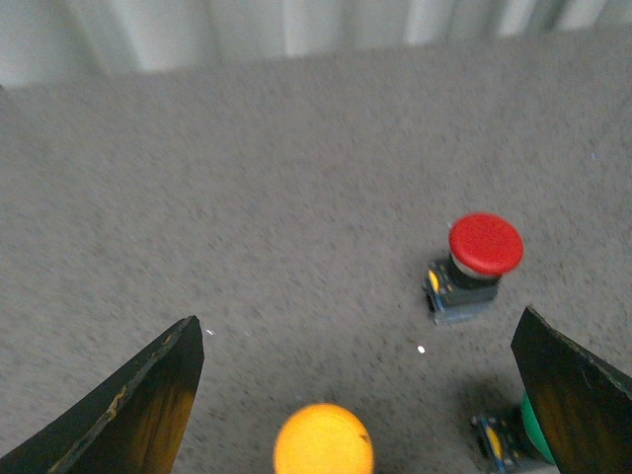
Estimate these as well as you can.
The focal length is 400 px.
Q: If the arm swaps the places of the yellow cap seen at (323, 439) and the red button seen at (486, 242), which way does the yellow cap seen at (323, 439) travel in the image, right or left? Format: JSON
A: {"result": "right"}
Q: If y increases upward from the bottom of the image, is the y of the red button seen at (486, 242) minus the y of the yellow cap seen at (323, 439) positive or negative? Format: JSON
A: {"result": "positive"}
Q: Picture this frame reflected across its horizontal center line. On which side of the red button seen at (486, 242), right or left, does the yellow cap seen at (323, 439) land? Format: JSON
A: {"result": "left"}
